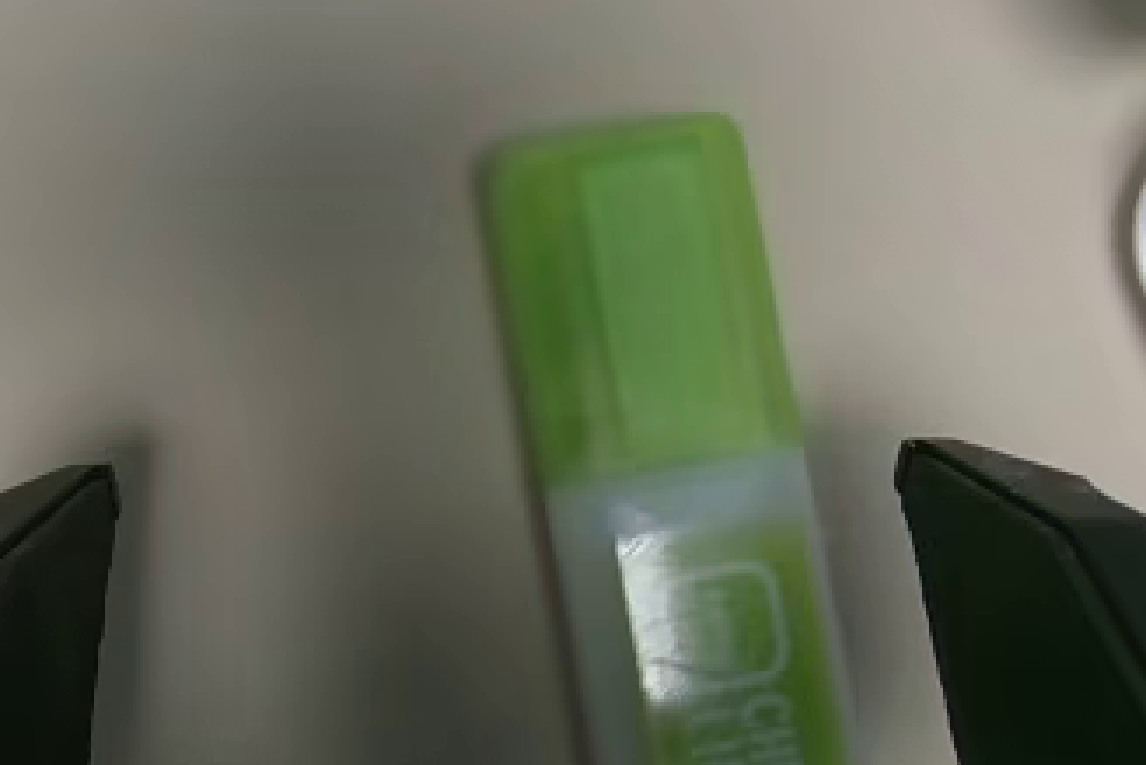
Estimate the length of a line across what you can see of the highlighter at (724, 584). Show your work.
Actual span: about 2.7 cm
Edges: (556, 617), (824, 566)
Span in pixels = sqrt((824 - 556)^2 + (617 - 566)^2) = 273 px
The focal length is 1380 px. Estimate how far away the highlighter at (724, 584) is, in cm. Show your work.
Distance = focal length * actual span / span in pixels = 1380 * 2.7 / 273 = 13.6 cm
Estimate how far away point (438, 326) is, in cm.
14.0
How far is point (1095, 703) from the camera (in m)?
0.088
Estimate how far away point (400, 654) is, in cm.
13.9
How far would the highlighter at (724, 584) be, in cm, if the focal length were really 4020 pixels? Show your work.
Distance = focal length * actual span / span in pixels = 4020 * 2.7 / 273 = 39.8 cm
